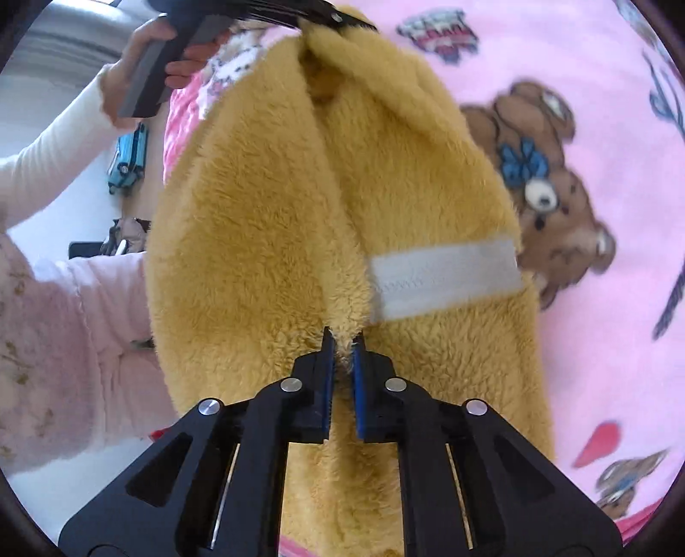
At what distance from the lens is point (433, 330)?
118 mm

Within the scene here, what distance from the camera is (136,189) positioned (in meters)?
1.825

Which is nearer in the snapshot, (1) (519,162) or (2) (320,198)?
(2) (320,198)

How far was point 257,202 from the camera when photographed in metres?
0.122

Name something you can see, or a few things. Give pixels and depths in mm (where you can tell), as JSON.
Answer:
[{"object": "garment", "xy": [256, 214], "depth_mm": 122}, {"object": "blue toy car", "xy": [128, 158], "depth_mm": 1584}, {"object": "white sewn band", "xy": [445, 279]}, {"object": "pink blanket", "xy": [600, 86]}]

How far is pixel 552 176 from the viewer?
175 millimetres

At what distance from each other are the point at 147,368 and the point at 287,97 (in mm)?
565

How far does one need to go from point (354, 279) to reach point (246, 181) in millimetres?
72

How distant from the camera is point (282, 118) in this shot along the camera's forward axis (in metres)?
0.116

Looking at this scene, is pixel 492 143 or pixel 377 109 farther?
pixel 492 143

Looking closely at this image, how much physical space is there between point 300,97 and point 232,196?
0.064 metres

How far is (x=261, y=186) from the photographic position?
121 mm

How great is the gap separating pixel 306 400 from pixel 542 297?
22.7 cm

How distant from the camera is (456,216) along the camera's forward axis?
122mm

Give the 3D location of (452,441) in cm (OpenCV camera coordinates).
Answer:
(3.4, 5.1, 6.0)

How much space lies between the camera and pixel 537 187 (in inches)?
7.23

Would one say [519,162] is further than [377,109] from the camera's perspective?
Yes

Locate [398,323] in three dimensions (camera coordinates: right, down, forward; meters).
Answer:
(0.029, 0.025, 0.120)
